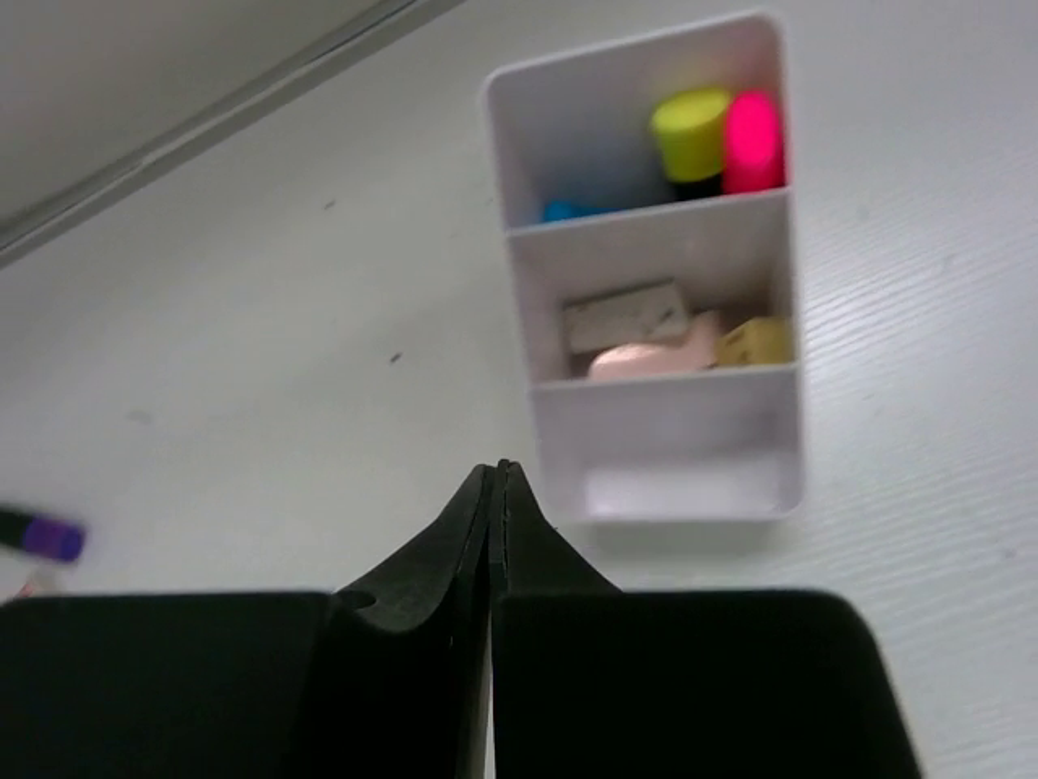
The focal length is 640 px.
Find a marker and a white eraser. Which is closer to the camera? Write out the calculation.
Marker: at (44, 536), depth ~ 39.0 cm
White eraser: at (646, 315), depth ~ 26.3 cm
Comparison: 26.3 < 39.0
Closer: white eraser
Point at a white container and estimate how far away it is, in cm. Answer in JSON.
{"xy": [704, 445], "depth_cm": 29.4}
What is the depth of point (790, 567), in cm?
27.8
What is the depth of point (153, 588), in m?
0.378
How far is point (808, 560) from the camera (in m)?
0.276
